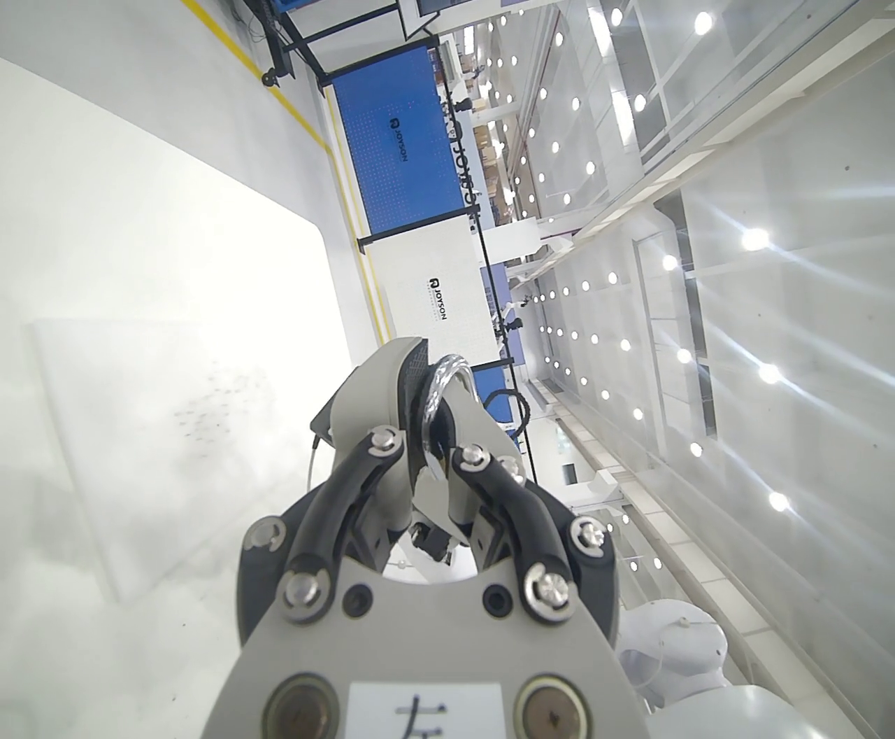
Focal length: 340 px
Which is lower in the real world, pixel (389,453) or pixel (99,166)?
pixel (99,166)
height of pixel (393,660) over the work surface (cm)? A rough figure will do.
25
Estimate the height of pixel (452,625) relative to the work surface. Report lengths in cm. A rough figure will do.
26
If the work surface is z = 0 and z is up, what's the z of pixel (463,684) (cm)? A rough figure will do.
27
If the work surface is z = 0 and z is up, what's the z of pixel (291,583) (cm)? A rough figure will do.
24
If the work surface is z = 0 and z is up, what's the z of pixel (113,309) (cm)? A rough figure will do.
0
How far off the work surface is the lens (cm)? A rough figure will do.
28
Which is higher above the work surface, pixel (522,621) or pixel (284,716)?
pixel (522,621)
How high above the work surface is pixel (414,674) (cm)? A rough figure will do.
26
